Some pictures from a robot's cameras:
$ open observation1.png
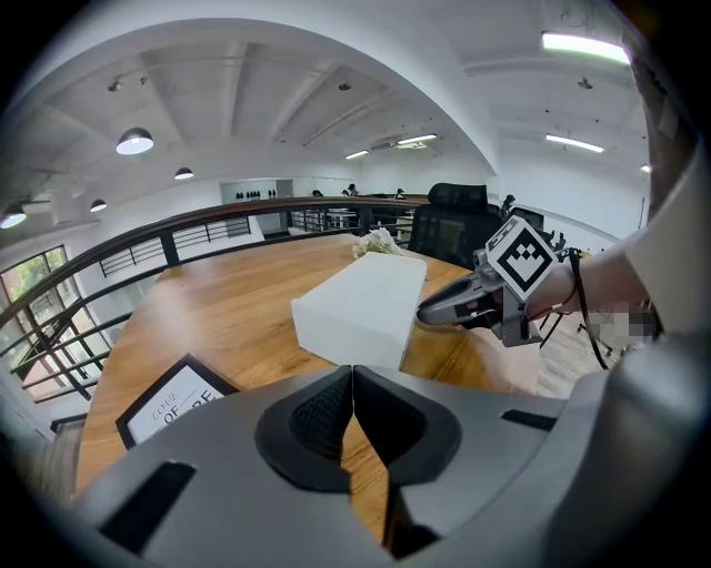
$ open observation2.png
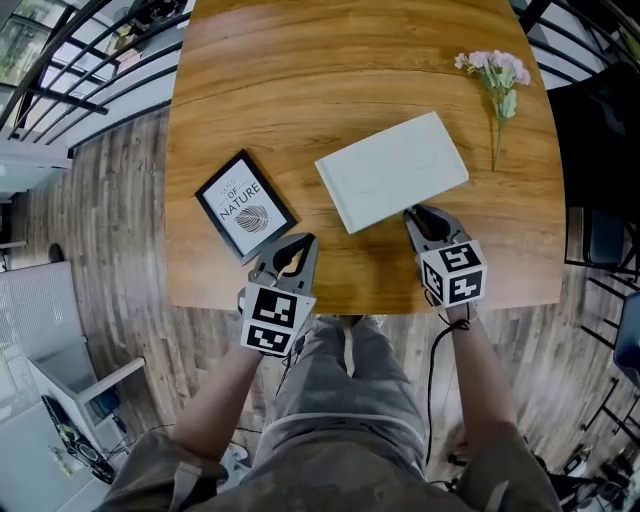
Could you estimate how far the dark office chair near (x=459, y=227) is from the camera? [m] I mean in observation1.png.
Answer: 0.753 m
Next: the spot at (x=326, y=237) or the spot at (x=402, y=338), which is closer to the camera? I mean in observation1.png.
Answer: the spot at (x=402, y=338)
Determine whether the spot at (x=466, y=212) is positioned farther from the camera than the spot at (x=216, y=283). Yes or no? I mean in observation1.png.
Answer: yes
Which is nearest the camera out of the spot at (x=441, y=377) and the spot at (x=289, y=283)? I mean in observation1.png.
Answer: the spot at (x=441, y=377)
